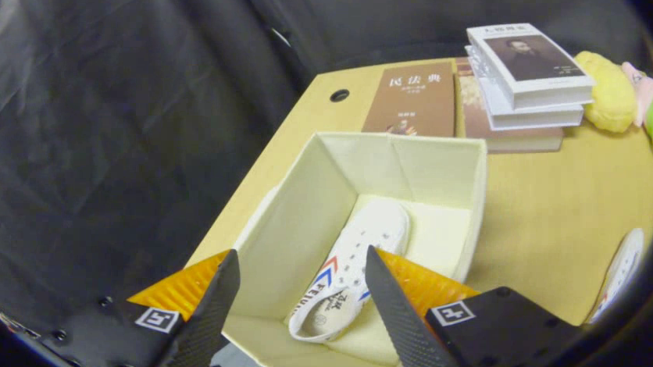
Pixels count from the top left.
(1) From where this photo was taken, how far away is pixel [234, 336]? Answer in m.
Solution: 0.184m
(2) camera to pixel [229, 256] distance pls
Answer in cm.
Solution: 13.2cm
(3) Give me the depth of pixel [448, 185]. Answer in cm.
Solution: 27.6cm
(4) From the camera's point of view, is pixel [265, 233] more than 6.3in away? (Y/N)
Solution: Y
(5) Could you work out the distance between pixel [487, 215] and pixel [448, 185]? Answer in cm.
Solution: 9.3cm
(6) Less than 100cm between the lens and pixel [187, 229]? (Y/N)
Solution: Y
